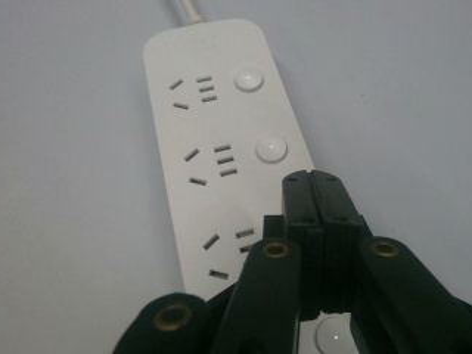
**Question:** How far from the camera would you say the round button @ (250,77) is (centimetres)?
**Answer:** The camera is 16.4 cm from the round button @ (250,77).

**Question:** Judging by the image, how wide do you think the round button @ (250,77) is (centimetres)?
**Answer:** My estimate is 1.4 cm.

